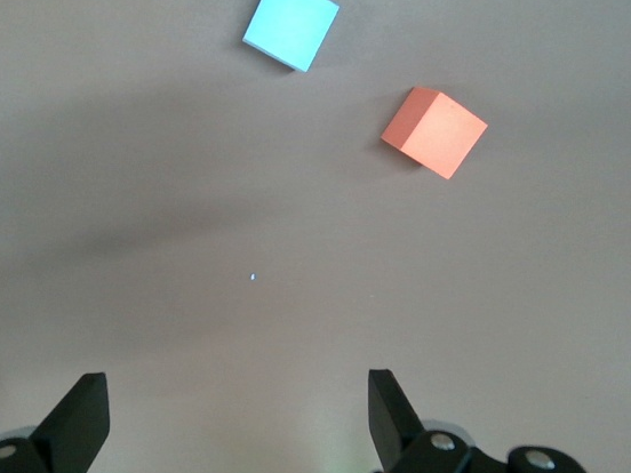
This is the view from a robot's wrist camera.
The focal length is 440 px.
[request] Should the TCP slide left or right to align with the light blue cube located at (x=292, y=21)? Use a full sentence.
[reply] The light blue cube located at (x=292, y=21) lies to the gripper's right.
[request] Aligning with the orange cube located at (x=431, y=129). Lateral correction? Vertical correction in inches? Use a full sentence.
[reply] For the TCP to aim directly at the orange cube located at (x=431, y=129), the required in-plane correction is 6.4 in right and 4.4 in up.
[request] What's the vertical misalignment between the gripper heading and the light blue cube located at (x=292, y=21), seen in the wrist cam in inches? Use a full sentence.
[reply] On the wrist cam picture, the light blue cube located at (x=292, y=21) is away from where the fingers aim, vertically, by 7.8 in up.
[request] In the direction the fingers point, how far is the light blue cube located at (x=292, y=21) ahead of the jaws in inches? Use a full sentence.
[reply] Projected onto the approach axis, the distance from the fingertips to the light blue cube located at (x=292, y=21) comes to 8.8 in.
